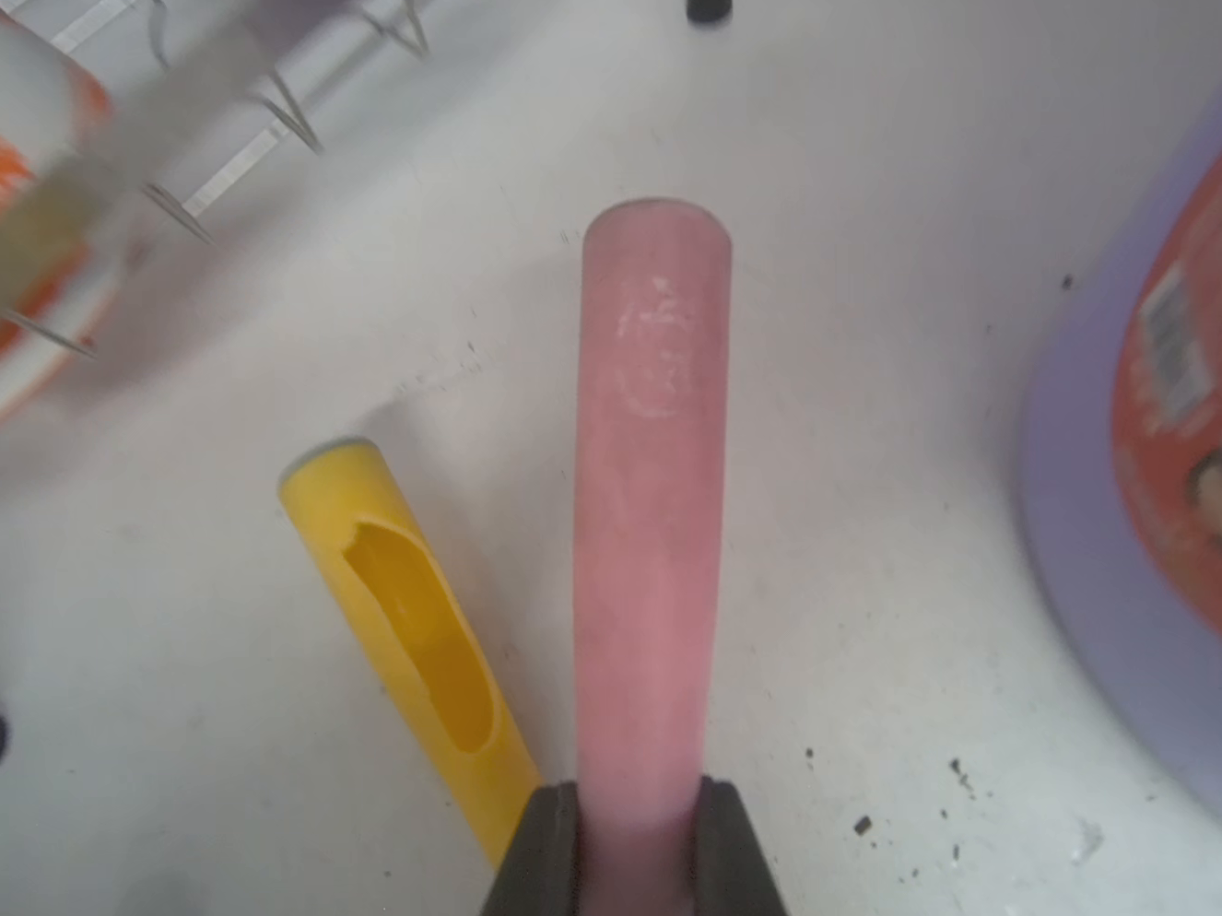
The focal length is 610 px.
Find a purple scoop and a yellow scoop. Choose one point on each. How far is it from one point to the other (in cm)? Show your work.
Purple scoop: at (652, 484), depth: about 7.2 cm
Yellow scoop: at (412, 627), depth: about 14.6 cm
Difference across the image: about 6.1 cm
Depth difference = 14.6 - 7.2 = 7.4 cm
Straight-line distance = sqrt(difference across the image^2 + depth difference^2) = sqrt(6.1^2 + 7.4^2) = 9.6 cm
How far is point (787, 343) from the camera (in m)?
0.171
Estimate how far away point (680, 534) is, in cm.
7.3
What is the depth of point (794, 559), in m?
0.152
